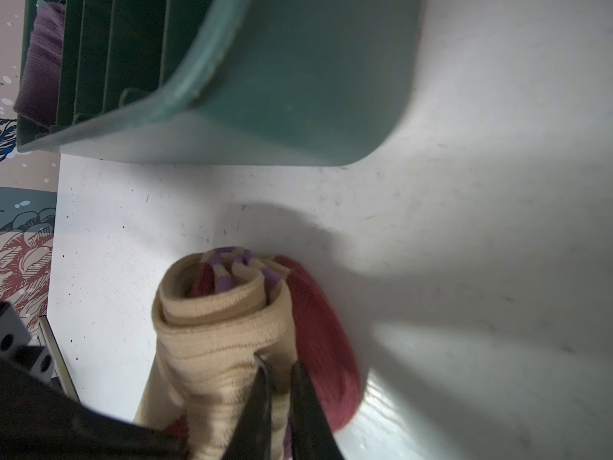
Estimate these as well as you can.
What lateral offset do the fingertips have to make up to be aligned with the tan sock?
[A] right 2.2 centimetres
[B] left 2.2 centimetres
B
